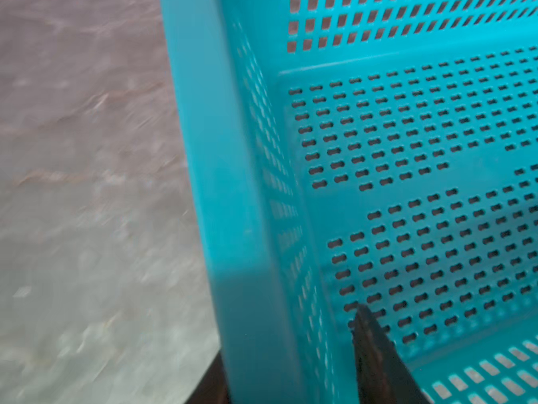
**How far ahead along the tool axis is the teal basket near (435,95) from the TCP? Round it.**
0.13 metres

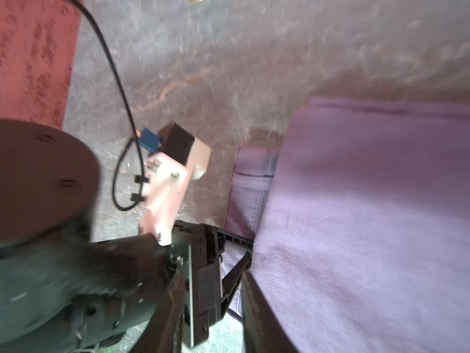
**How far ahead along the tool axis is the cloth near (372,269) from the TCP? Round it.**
0.03 metres

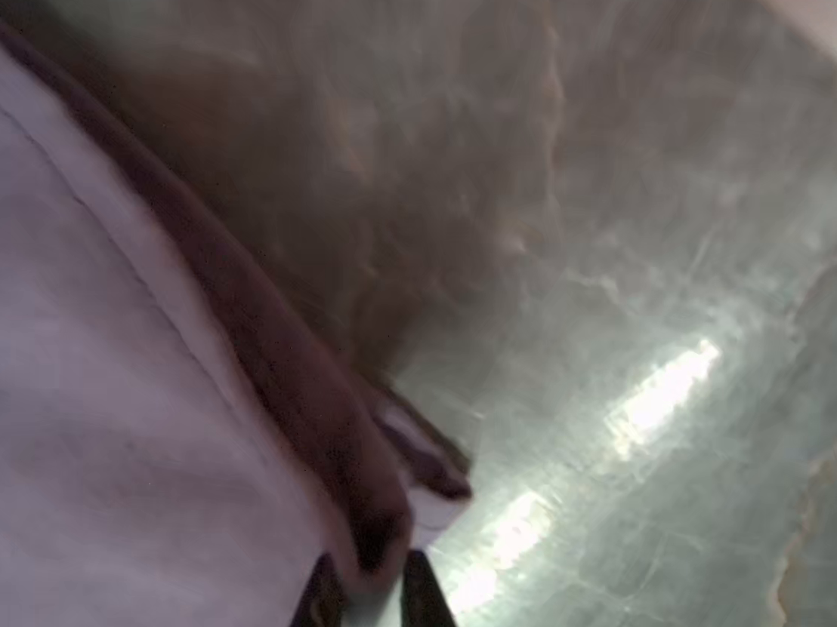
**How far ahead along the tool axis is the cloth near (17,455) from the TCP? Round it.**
0.04 metres

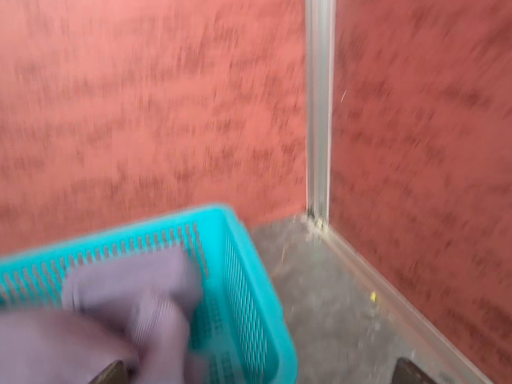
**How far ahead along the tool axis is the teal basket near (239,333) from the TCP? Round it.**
0.16 metres

